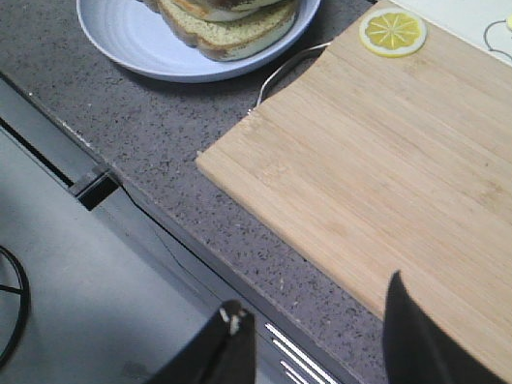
Input: More than 8cm wide: is that true of the lemon? (Y/N)
Output: N
Input: Estimate the distance between the camera and the bread at pixel (237, 39). Report lengths in centimeters.
Output: 41.8
Input: Where along the depth axis is the lemon, counting from the camera? Report lengths in centimeters.
Output: 41.8
Input: I want to know how far the plate at pixel (132, 34) is from the camera. Report lengths in centimeters.
Output: 45.0
